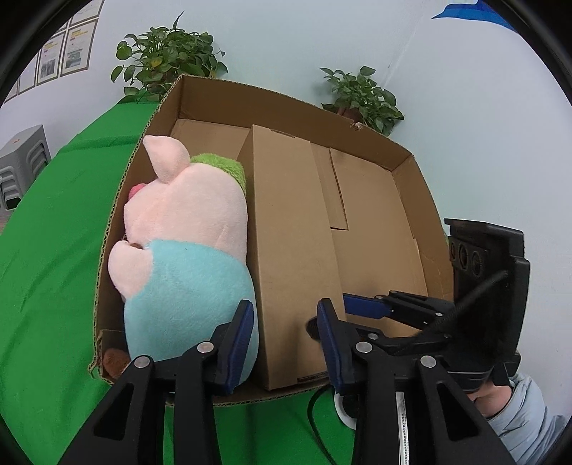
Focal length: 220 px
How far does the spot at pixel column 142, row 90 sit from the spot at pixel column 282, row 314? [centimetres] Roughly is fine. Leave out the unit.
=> 90
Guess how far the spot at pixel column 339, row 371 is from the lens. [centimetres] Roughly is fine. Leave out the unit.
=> 7
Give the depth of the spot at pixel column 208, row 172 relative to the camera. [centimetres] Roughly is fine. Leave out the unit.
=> 15
